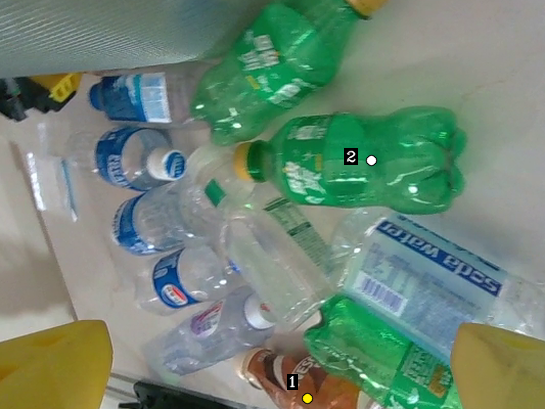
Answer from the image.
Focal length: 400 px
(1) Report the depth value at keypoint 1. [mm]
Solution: 310 mm
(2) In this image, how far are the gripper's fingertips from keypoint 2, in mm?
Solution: 151 mm
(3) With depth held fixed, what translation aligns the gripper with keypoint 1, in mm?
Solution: right 22 mm, then down 207 mm
